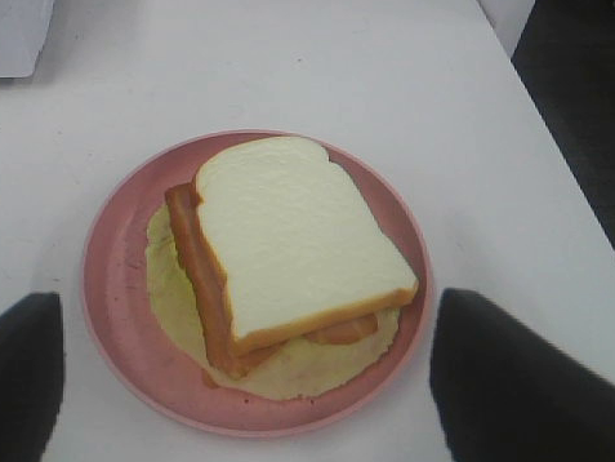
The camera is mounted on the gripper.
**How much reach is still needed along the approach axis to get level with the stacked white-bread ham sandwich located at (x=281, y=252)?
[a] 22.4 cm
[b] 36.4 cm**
a

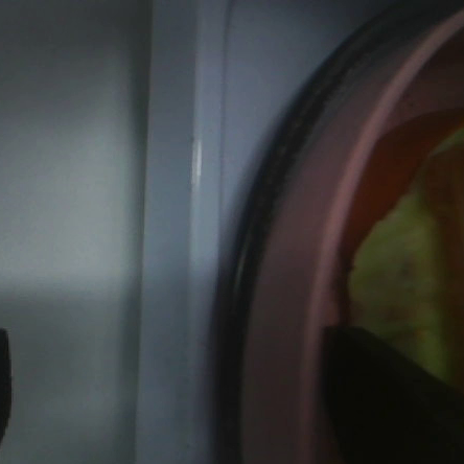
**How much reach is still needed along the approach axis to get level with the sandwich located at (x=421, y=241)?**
1.7 cm

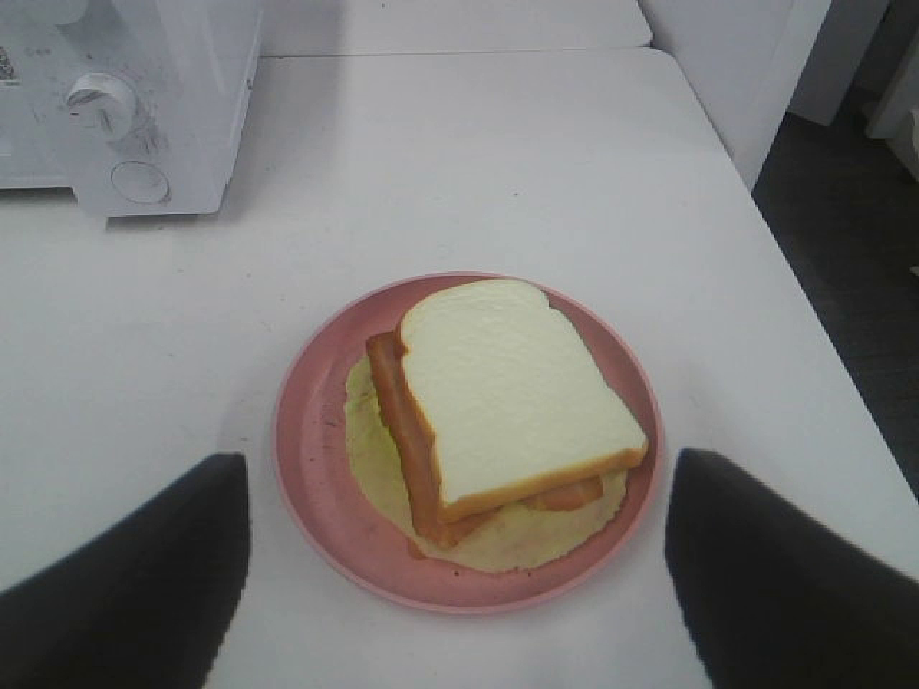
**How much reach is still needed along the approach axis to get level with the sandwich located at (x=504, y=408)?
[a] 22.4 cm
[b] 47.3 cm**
a

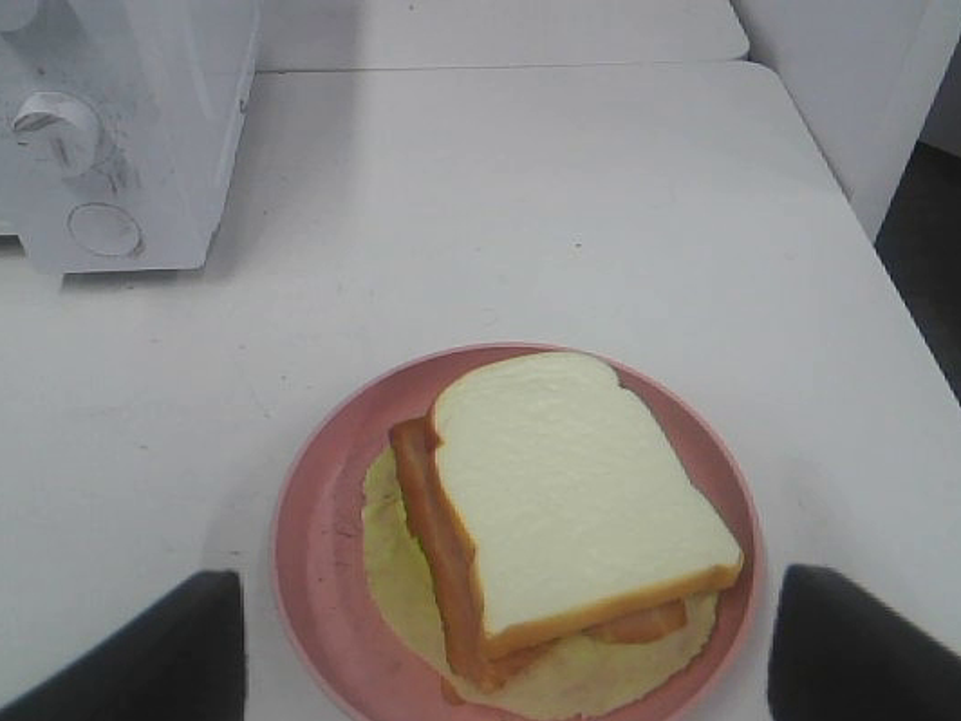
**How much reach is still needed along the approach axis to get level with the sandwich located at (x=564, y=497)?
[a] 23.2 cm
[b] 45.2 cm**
a

